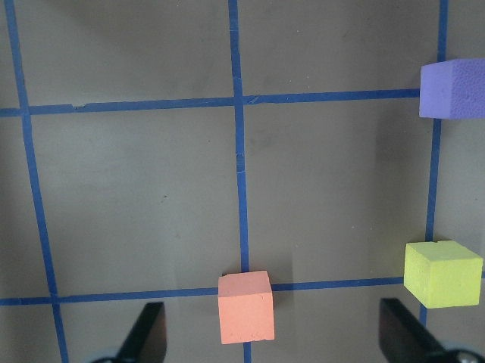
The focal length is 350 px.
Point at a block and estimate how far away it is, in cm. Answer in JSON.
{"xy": [442, 270], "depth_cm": 39.5}
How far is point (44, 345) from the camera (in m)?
0.46
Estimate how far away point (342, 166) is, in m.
0.43
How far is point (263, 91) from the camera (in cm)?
40.7
